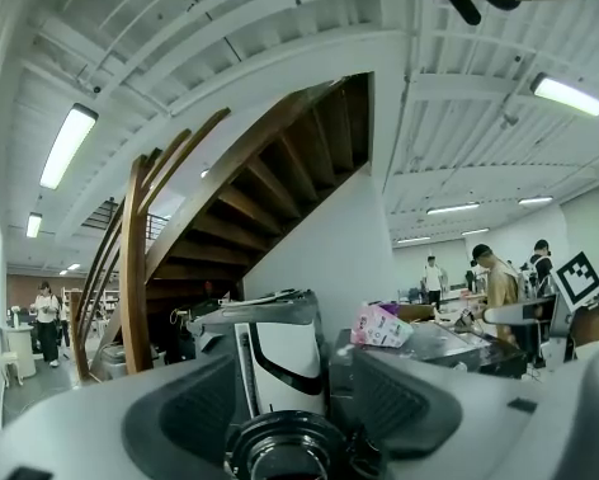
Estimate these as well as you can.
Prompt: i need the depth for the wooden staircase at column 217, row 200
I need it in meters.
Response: 1.23

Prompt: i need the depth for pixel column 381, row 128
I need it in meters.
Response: 1.48

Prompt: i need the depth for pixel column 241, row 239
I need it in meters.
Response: 1.75

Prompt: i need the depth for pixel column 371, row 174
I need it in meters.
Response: 2.21

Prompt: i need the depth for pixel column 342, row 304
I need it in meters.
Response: 2.04

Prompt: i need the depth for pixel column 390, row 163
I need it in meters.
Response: 2.00

